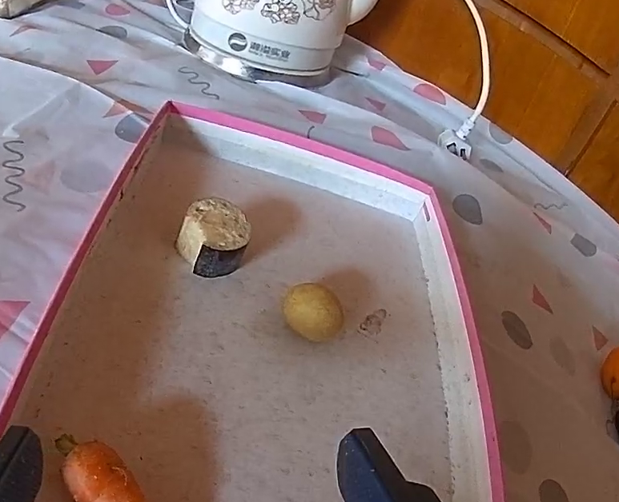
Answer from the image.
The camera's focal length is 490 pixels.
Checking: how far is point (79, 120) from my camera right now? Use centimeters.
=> Maybe 29 cm.
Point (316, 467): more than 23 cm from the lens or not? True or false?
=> false
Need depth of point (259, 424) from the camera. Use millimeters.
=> 184 mm, roughly.
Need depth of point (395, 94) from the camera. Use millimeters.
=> It's 513 mm away.
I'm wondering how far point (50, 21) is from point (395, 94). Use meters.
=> About 0.36 m, straight-line.
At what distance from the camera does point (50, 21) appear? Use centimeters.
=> Approximately 40 cm.
